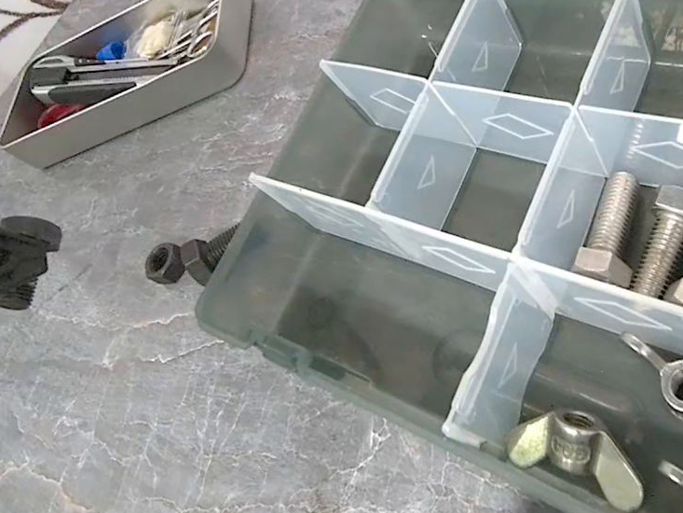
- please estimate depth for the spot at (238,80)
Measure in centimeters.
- About 46.0 centimeters from the camera.
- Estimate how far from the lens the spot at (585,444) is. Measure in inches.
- Roughly 8.5 inches.
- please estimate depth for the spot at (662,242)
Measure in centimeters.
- Close to 22.6 centimeters.
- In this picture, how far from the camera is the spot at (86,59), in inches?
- Estimated at 22.1 inches.
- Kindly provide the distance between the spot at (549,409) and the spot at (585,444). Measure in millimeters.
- Roughly 30 millimeters.
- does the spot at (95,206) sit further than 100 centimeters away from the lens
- no
